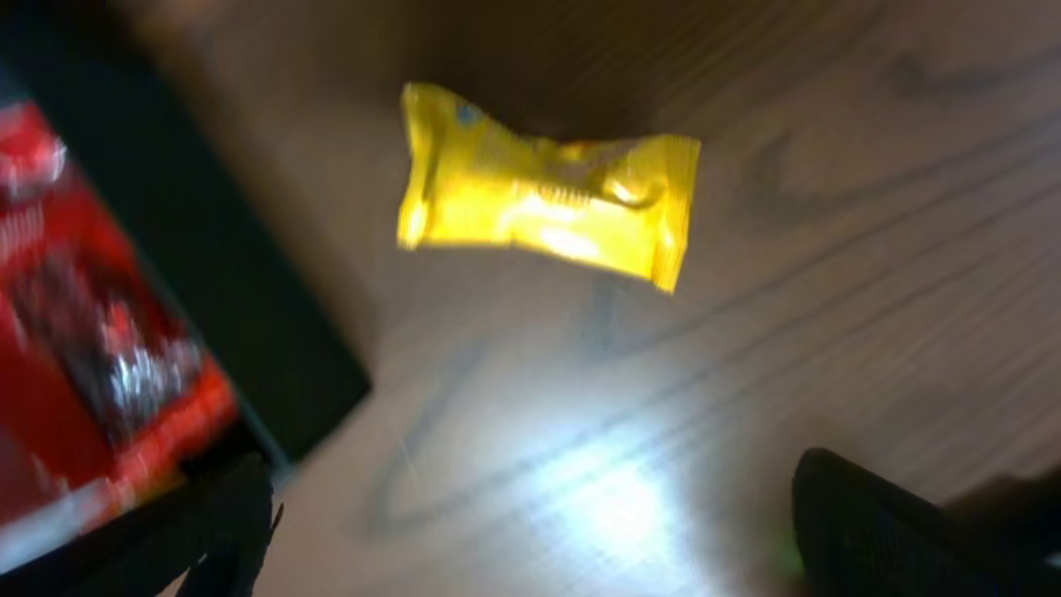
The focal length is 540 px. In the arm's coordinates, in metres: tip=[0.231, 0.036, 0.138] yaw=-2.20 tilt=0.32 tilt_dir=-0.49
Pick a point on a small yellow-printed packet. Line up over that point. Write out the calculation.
Small yellow-printed packet: pixel (587, 201)
Going straight down, the gripper lands at: (542, 336)
Offset right in the image ~ 0.017 m
Offset up in the image ~ 0.058 m
Image right, in the arm's axes = (cos(yaw), sin(yaw)) = (cos(-2.20), sin(-2.20)) = (-0.589, -0.808)
Image up, in the arm's axes = (-sin(yaw), cos(yaw)) = (0.808, -0.589)
Move = offset right * image right + offset up * image up = 0.017 * (-0.589, -0.808) + 0.058 * (0.808, -0.589) = (0.037, -0.048) m
New position = tip + move = (0.231, 0.036) + (0.037, -0.048) = (0.268, -0.012) m
Distance to move = sqrt(0.037**2 + (-0.048)**2) = 0.061 m
Already lined up (within 0.02 m)? 0.061 >= 0.02, so no
